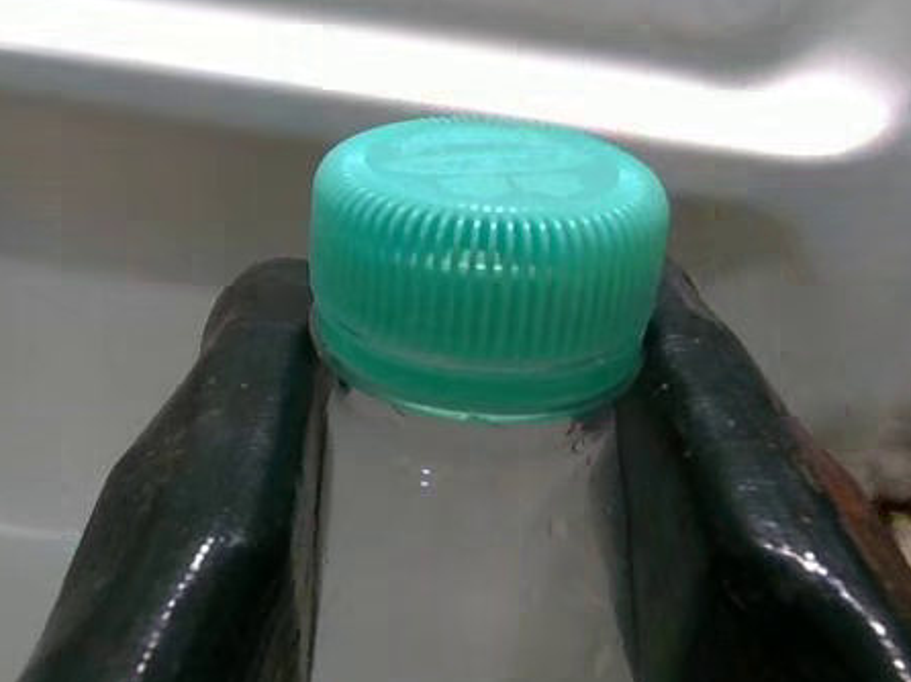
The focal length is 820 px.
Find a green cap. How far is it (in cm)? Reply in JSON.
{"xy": [491, 252], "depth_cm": 6.3}
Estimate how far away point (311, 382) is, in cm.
7.0
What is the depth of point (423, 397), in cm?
6.8
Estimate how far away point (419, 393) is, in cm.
6.8
